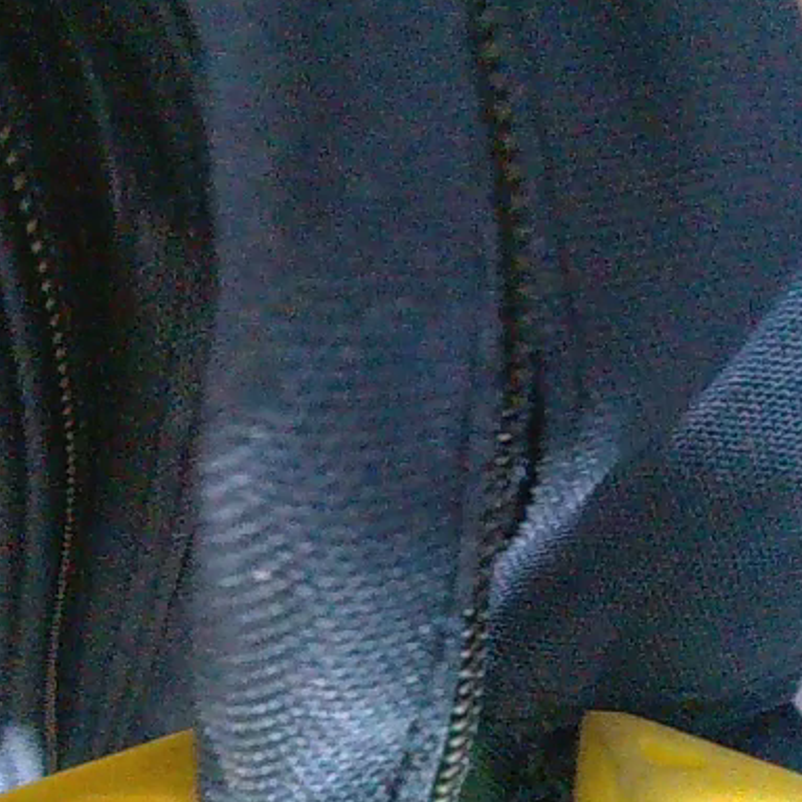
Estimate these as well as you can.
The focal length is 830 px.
If a pan meant to centre the zipper track seen at column 24, row 206 went the right way but far too far, which edge of the view would the zipper track seen at column 24, row 206 drift toward, right or left? -> right
Should the camera pan left to bring the zipper track seen at column 24, row 206 to the centre of the shot? -> yes
